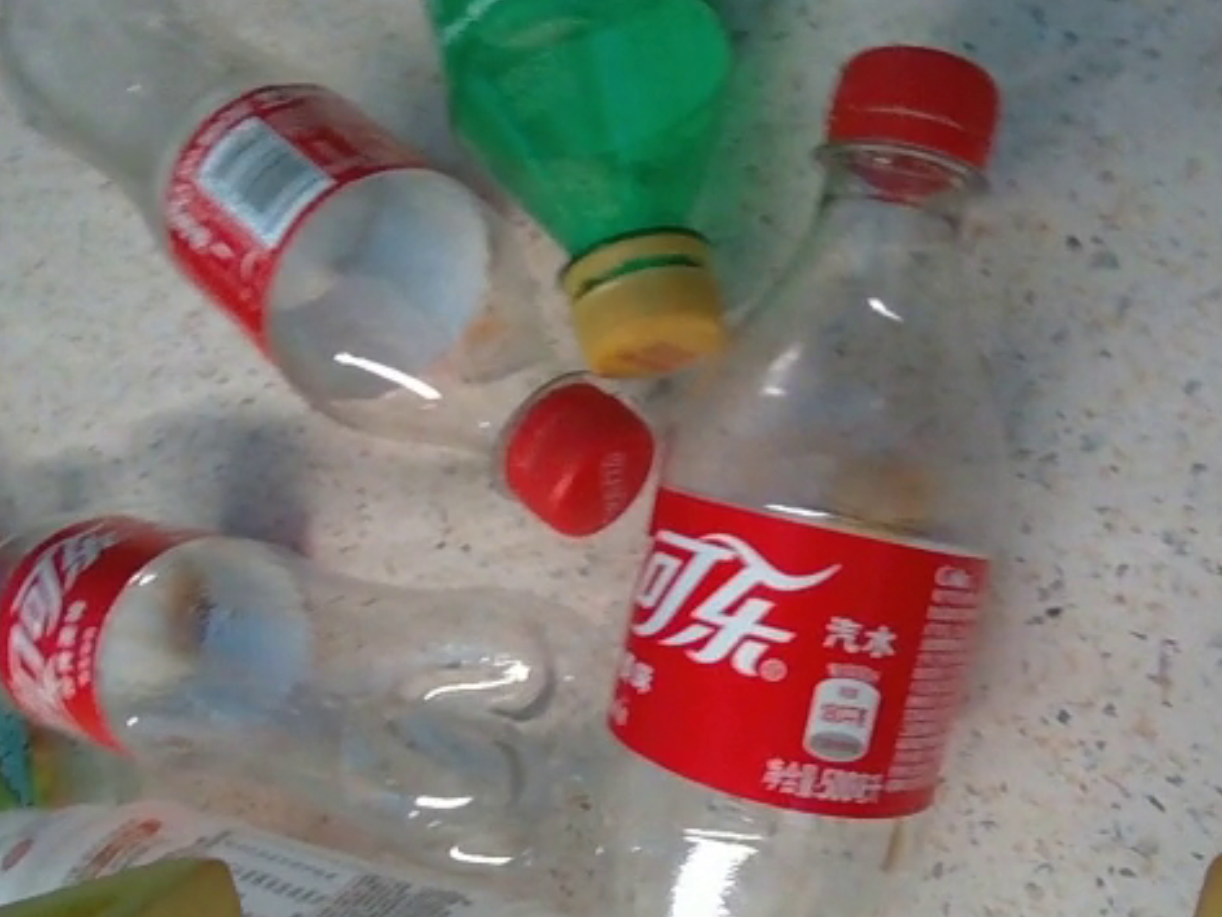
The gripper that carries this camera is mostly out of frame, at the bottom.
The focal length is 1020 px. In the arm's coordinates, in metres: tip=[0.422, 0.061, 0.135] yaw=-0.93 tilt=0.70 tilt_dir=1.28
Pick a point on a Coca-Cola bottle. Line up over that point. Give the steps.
Coca-Cola bottle: pixel (801, 679)
Spot straight below the gripper: (948, 772)
Offset right in the image ≈ -0.017 m
Offset up in the image ≈ 0.017 m
Image right, in the arm's axes = (cos(yaw), sin(yaw)) = (cos(-0.93), sin(-0.93)) = (0.598, -0.802)
Image up, in the arm's axes = (-sin(yaw), cos(yaw)) = (0.802, 0.598)
Move = offset right × image right + offset up × image up = -0.017 × (0.598, -0.802) + 0.017 × (0.802, 0.598) = (0.003, 0.024) m
Goal = tip + move = (0.422, 0.061) + (0.003, 0.024) = (0.425, 0.085) m
Distance to move = √(0.003² + 0.024²) = 0.024 m
Lined up before moving (within 0.02 m)? 0.024 ≥ 0.02, so no
